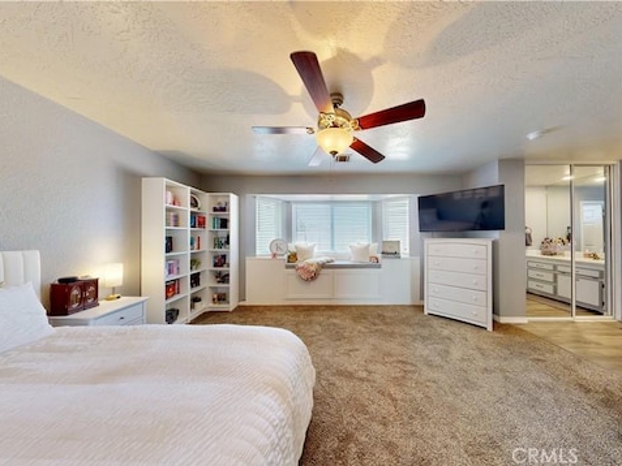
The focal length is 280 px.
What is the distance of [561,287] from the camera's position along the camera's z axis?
423 centimetres

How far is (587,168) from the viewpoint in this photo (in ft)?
12.3

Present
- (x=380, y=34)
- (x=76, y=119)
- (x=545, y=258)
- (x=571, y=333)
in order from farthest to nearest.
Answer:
(x=545, y=258) > (x=571, y=333) > (x=76, y=119) > (x=380, y=34)

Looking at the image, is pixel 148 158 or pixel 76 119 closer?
pixel 76 119

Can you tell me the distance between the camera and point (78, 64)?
180 cm

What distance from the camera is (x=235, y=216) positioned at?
4724 millimetres

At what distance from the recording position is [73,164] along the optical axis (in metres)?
2.54

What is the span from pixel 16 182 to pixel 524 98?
3.72m

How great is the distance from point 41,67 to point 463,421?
348cm

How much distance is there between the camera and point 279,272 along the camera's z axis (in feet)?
16.0

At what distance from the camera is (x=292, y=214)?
18.2ft

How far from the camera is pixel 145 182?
10.9 feet

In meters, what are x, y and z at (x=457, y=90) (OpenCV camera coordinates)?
(1.04, -1.01, 1.91)

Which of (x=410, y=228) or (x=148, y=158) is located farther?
(x=410, y=228)

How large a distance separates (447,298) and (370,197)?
2.16 metres

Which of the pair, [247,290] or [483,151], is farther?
[247,290]

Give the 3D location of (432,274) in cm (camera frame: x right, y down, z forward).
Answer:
(186, 62, 409)

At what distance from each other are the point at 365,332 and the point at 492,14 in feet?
10.3

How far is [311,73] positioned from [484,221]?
134 inches

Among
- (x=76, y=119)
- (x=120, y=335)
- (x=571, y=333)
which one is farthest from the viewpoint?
(x=571, y=333)

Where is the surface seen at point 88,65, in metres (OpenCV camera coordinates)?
(-1.35, -1.03, 1.81)

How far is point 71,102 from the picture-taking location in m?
2.32

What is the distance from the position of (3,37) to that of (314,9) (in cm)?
165
